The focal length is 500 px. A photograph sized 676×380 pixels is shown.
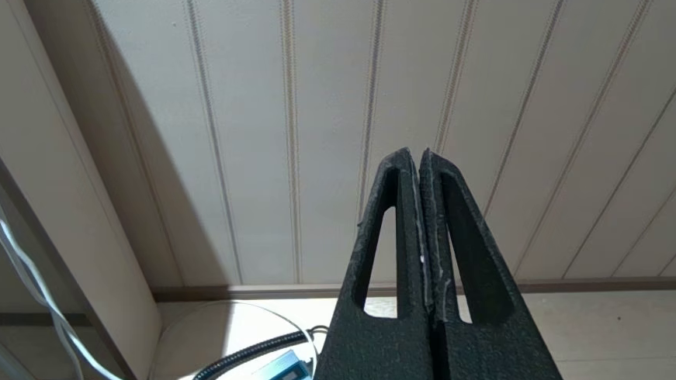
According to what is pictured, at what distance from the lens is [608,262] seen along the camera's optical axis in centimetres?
119.1

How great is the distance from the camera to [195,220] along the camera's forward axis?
3.364ft

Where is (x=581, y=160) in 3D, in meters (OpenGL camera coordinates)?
(0.467, 0.057, -0.926)

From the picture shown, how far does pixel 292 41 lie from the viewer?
735mm

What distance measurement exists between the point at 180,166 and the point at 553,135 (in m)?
0.677

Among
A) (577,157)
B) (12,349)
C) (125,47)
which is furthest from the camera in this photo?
(12,349)

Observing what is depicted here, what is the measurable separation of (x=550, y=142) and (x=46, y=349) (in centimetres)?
114.0

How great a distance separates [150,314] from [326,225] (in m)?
0.429

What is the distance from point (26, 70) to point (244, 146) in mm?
338

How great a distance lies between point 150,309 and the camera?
110.5 centimetres

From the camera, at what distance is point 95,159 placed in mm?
894

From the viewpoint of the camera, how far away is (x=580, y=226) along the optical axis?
1.079 meters

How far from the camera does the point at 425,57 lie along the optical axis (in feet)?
2.485

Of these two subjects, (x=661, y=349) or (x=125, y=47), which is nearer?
(x=125, y=47)

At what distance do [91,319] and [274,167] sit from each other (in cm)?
38.7

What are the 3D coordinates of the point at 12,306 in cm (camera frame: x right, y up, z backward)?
(-70.6, -25.3, -112.0)

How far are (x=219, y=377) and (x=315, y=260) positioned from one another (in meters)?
0.315

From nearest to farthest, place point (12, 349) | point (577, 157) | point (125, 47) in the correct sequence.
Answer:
point (125, 47)
point (577, 157)
point (12, 349)

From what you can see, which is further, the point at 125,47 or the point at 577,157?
the point at 577,157

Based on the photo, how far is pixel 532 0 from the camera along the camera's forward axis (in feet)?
2.256

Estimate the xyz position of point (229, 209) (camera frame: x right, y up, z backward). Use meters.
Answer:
(-0.215, -0.038, -1.002)

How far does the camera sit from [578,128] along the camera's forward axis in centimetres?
86.6
